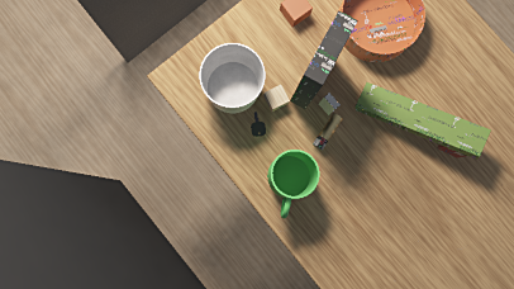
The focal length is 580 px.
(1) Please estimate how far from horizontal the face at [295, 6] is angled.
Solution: about 1°
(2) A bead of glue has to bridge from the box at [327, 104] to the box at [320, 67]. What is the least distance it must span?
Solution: about 1.7 cm
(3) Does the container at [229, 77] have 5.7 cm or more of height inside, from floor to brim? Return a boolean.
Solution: true
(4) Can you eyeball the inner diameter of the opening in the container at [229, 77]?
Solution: about 10.7 cm
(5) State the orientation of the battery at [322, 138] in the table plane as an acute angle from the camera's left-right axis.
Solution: about 56°
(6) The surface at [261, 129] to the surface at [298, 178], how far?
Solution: about 11.2 cm
